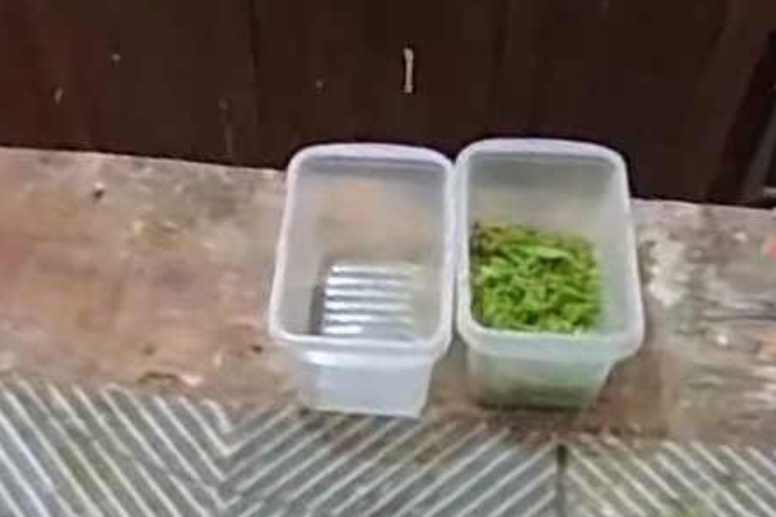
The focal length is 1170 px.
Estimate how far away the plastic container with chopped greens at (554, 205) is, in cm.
73.5
